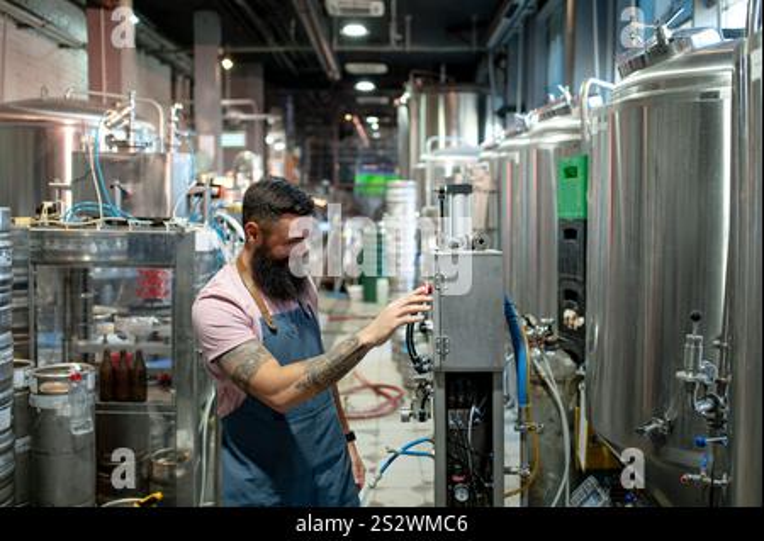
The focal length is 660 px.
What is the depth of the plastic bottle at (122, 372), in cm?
308.0
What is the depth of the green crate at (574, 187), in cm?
275.2
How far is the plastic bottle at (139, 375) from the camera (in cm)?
308.8
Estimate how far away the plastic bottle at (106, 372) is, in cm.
309.4
